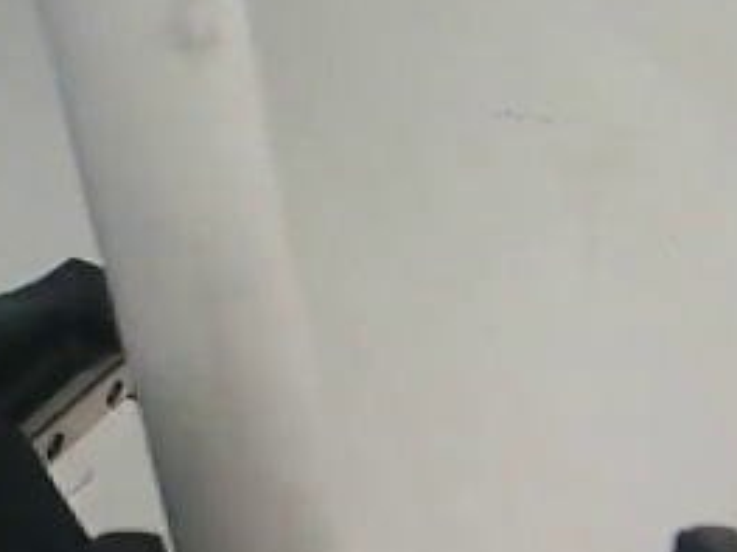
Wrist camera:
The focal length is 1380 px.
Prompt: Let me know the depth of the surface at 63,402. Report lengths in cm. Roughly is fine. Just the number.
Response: 16

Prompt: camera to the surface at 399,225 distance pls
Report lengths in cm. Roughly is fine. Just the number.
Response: 45

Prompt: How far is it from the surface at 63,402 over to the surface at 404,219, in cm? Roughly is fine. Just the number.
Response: 30

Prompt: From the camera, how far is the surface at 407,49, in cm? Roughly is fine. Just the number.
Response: 49

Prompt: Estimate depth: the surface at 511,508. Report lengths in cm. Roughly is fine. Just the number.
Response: 38

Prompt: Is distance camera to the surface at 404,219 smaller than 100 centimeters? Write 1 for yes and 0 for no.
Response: 1

